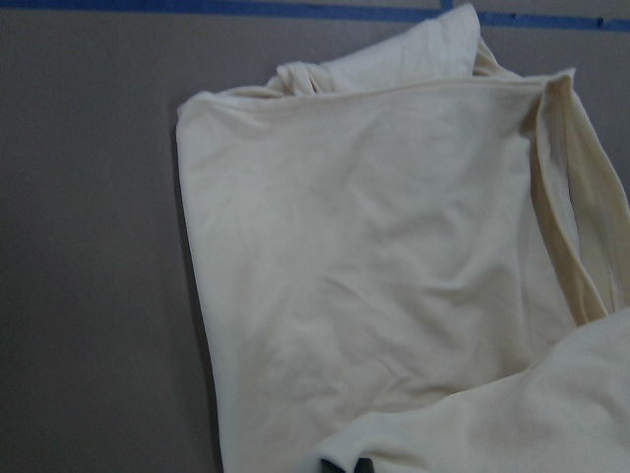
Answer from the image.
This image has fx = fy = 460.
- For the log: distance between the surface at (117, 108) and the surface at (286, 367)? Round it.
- 0.18 m
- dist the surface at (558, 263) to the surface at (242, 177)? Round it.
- 0.22 m
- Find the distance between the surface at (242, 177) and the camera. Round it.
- 0.27 m
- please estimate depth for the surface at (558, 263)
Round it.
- 0.31 m
